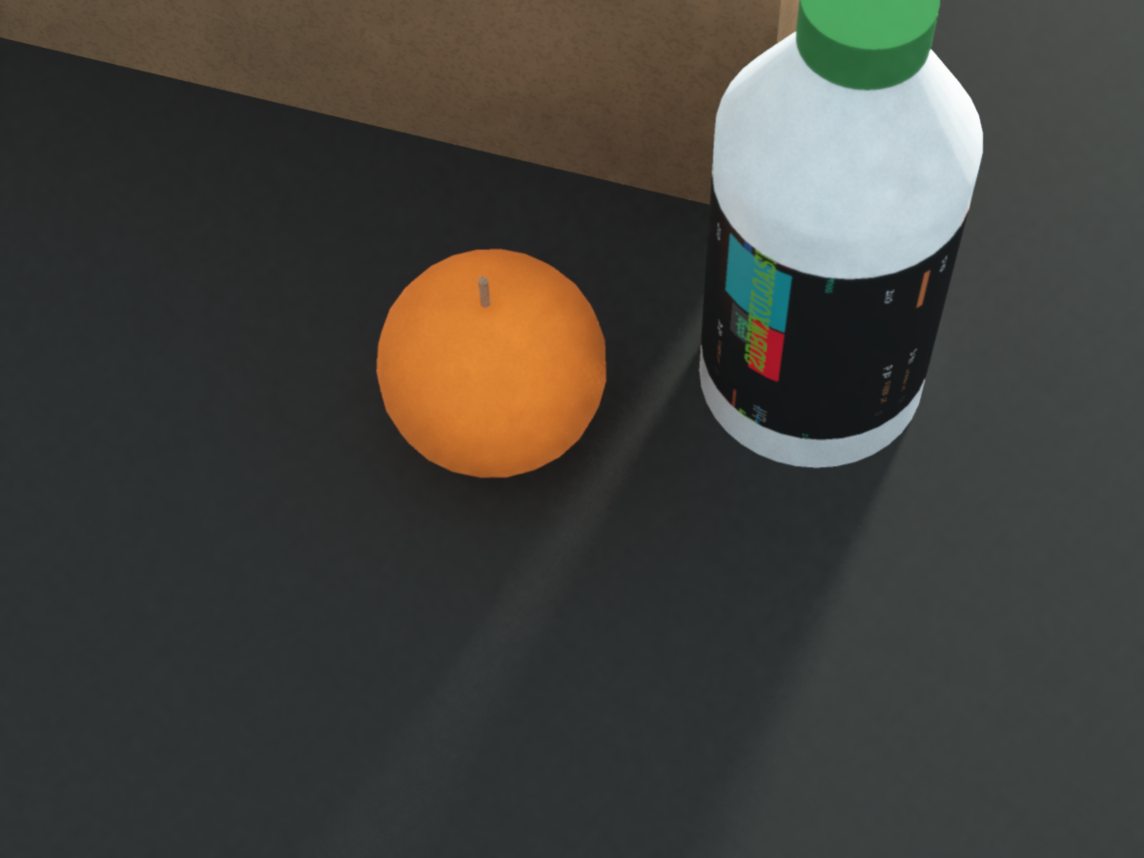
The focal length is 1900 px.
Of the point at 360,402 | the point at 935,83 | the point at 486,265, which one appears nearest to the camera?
the point at 935,83

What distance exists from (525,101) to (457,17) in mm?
35

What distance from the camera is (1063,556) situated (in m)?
0.507

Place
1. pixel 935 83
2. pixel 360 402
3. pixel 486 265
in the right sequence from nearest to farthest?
pixel 935 83
pixel 486 265
pixel 360 402

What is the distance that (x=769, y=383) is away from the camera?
19.41 inches

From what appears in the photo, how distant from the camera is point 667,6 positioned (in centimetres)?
50.4

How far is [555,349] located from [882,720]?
0.412 ft

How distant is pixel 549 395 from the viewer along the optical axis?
484mm

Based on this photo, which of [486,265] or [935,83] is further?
[486,265]

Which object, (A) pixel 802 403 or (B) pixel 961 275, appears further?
(B) pixel 961 275

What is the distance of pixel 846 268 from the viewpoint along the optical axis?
0.443 metres

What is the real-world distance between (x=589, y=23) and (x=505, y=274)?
0.259ft

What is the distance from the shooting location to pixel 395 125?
58.5 cm

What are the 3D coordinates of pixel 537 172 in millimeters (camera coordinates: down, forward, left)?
(-78, 577, 11)

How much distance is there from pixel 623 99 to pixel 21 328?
18.6 cm

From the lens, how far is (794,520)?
1.687 feet

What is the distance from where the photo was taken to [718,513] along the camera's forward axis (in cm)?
51.6

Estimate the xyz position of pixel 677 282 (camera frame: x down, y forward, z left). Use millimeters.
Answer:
(-43, 555, -31)

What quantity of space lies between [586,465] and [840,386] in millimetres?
78

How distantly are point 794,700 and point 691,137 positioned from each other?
16.5 centimetres

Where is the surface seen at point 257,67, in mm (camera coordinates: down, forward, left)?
(-111, 582, 96)

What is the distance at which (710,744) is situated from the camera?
0.482 meters
